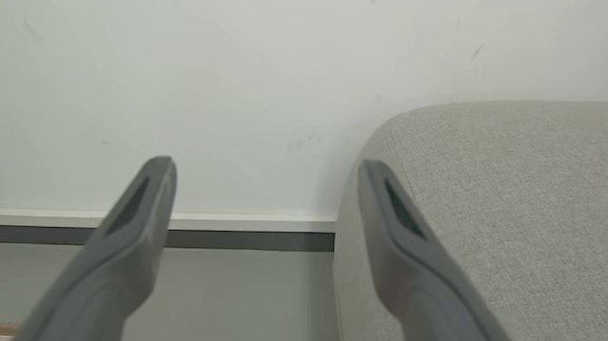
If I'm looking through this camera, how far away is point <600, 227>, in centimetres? 31.3 centimetres
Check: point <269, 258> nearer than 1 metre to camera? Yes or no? yes
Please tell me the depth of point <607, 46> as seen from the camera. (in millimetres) 606 millimetres
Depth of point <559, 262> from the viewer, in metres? 0.296 metres
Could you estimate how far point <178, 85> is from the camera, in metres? 0.619 metres
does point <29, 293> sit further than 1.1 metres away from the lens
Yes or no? no
